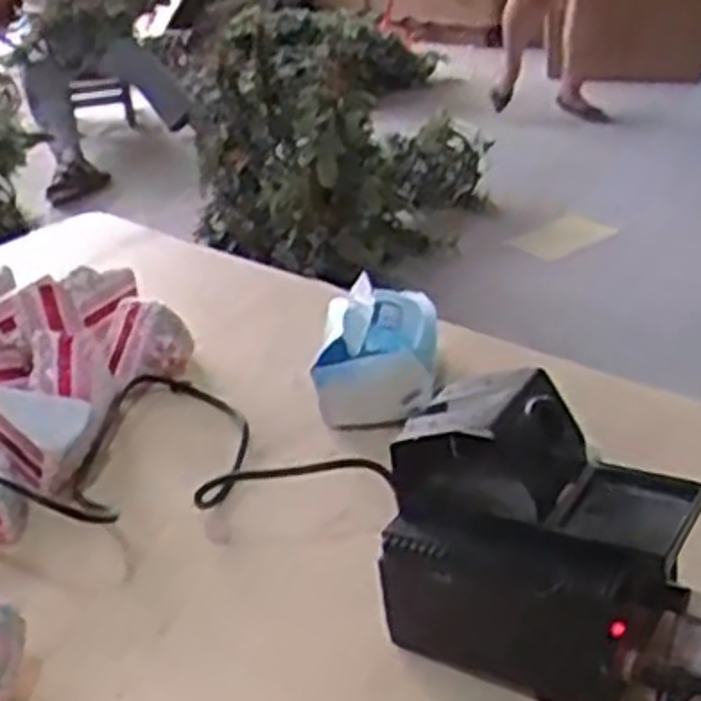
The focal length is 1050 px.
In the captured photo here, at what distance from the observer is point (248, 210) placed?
2664 millimetres

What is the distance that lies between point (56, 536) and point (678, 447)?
0.45 metres

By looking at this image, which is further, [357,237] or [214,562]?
[357,237]

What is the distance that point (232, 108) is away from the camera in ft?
8.20

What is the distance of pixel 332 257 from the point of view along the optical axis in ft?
8.50

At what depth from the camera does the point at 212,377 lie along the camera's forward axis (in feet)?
3.08

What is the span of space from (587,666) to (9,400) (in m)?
0.46

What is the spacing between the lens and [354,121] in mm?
2622

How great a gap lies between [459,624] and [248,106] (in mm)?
2139

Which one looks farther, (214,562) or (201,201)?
(201,201)

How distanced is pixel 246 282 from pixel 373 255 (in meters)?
1.63

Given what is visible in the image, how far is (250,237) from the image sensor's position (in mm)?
2700

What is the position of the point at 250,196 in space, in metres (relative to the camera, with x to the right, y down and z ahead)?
(-0.253, -0.389, 2.655)

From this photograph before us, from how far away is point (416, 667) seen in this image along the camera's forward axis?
2.033 feet

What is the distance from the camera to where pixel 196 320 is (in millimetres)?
1121

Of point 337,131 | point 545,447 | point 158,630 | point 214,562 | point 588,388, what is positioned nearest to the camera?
point 545,447

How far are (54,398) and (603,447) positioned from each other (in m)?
0.42

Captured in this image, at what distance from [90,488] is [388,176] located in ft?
7.40

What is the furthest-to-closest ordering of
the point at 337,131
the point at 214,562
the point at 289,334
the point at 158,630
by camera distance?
the point at 337,131
the point at 289,334
the point at 214,562
the point at 158,630

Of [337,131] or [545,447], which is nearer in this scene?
[545,447]

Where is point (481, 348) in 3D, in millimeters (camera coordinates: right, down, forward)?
(118, -2, 946)

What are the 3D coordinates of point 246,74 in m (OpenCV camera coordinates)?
(-0.254, -0.677, 2.577)

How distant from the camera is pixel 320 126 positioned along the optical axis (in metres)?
2.49
